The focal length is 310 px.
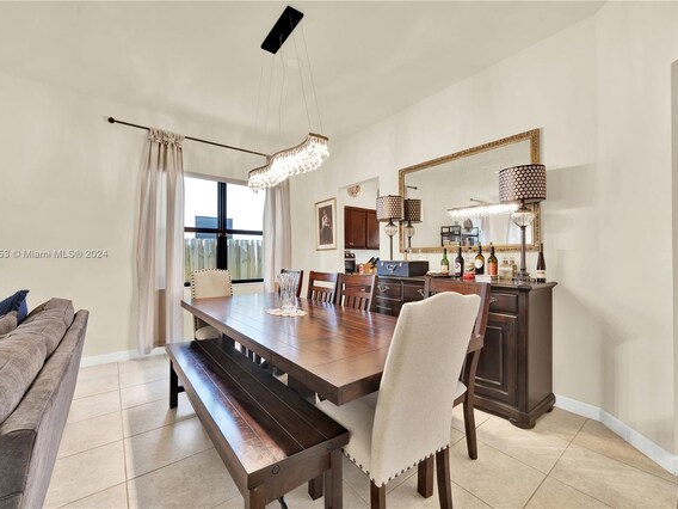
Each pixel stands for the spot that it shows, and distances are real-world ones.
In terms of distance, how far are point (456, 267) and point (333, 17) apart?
214 cm

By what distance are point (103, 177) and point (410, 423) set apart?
3.78 m

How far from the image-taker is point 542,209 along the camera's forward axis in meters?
2.38

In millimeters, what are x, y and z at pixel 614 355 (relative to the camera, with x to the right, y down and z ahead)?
(1756, 643, 2007)

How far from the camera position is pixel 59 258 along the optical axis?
120 inches

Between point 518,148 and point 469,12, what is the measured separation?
105 cm

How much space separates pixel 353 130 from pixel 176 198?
2352mm

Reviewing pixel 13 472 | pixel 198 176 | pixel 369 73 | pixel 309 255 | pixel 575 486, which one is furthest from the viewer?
pixel 309 255

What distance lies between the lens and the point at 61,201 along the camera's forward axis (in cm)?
308

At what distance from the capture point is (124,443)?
6.12 feet

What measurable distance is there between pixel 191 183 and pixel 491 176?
346 cm

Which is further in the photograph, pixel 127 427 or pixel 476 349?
pixel 127 427

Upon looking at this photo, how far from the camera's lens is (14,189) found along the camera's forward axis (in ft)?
9.39

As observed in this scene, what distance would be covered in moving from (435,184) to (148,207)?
3.09 m

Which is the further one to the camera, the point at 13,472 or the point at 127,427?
the point at 127,427

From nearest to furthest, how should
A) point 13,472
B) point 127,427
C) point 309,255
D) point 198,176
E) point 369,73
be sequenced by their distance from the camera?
point 13,472 → point 127,427 → point 369,73 → point 198,176 → point 309,255

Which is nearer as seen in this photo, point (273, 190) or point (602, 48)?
point (602, 48)

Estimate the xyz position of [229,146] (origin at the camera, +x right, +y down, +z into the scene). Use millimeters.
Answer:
(-1434, -1418, 4078)

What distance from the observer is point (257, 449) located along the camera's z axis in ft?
3.48

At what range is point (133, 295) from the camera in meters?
3.44

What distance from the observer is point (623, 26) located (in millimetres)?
1959

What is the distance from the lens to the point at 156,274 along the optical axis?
350 cm

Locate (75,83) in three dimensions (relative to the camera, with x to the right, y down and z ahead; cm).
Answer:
(-253, -165, 298)
